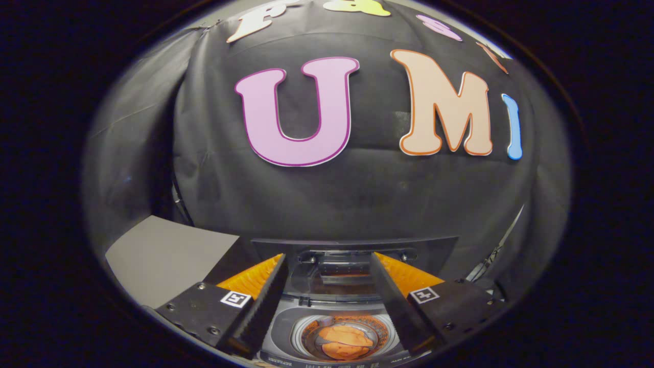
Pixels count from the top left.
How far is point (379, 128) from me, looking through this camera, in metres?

0.323 m

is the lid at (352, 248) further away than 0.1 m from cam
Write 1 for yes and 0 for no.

1

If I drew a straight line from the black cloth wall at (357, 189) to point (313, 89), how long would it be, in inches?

11.3 in

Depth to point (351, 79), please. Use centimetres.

27.8 cm

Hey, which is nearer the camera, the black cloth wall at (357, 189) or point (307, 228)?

The black cloth wall at (357, 189)

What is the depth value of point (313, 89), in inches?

11.9 in

